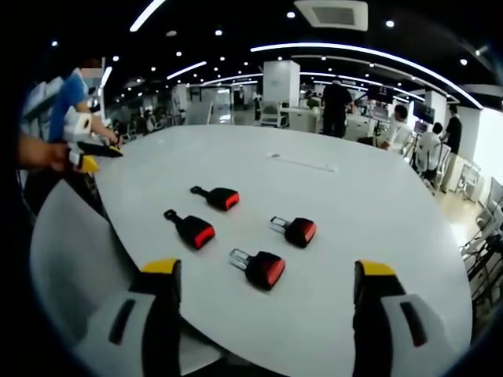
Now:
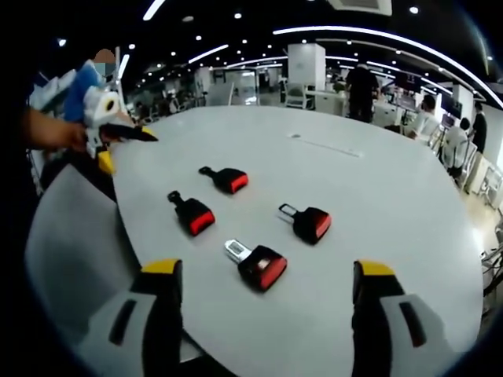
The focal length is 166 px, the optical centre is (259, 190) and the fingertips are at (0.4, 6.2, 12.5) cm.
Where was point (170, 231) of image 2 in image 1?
[173, 246]
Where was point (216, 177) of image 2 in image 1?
[209, 195]
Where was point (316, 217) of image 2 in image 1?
[303, 225]
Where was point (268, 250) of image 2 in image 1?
[269, 254]
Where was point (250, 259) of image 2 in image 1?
[254, 264]
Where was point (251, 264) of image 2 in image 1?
[256, 268]
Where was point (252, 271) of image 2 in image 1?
[257, 274]
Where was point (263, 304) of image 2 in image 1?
[270, 301]
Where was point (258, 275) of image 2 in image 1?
[263, 277]
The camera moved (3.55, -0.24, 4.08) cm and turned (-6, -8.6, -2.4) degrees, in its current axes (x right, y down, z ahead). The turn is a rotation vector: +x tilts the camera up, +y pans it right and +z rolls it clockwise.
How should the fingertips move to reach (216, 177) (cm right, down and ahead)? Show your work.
In image 1: (209, 195)
Lens distortion: small
Without the rotation = (209, 195) rotated by (6, 8.6, 2.4) degrees = (235, 176)
Shift in x = 235 - 216 = 19 px
Pixels from centre = 235 - 259 = -24 px
Depth = (focal length × move right - pixels from centre × move ahead) / shift = (166 × 3.55 - (-24) × 4.08) / 19 = (589.3 - (-97.92)) / 19 = 687.22 / 19 = 36.2 cm
Right of the camera ≈ -9.6 cm
Down from the camera ≈ -3.0 cm
Offset = (right, down, depth) - fingertips = (-9.6, -3.0, 36.2) - (0.4, 6.2, 12.5) = (-10.0, -9.2, 23.7) cm
Is that point where the fingertips would close? no
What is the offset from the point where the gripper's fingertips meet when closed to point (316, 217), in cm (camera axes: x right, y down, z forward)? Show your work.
In image 1: (303, 225)
Lens distortion: small
Without the rotation = (303, 225) rotated by (6, 8.6, 2.4) degrees = (329, 211)
Shift in x = 329 - 316 = 13 px
Pixels from centre = 329 - 259 = 70 px
Depth = (focal length × move right - pixels from centre × move ahead) / shift = (166 × 3.55 - 70 × 4.08) / 13 = (589.3 - 285.6) / 13 = 303.7 / 13 = 23.4 cm
Right of the camera ≈ 8.4 cm
Down from the camera ≈ 3.9 cm
Offset = (right, down, depth) - fingertips = (8.4, 3.9, 23.4) - (0.4, 6.2, 12.5) = (8.0, -2.3, 10.9) cm
Is that point where the fingertips would close? no
